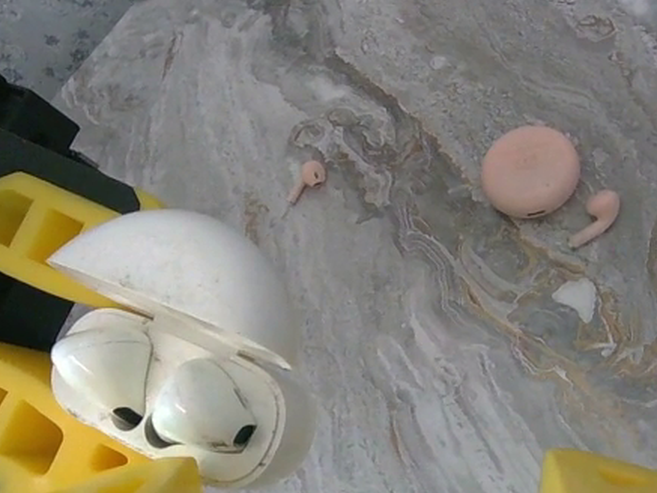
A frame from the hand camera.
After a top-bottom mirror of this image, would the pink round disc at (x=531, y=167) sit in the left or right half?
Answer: Right.
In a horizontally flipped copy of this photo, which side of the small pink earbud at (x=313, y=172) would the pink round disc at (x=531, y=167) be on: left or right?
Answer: Left.
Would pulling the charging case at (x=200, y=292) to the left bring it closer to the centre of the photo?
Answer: No.
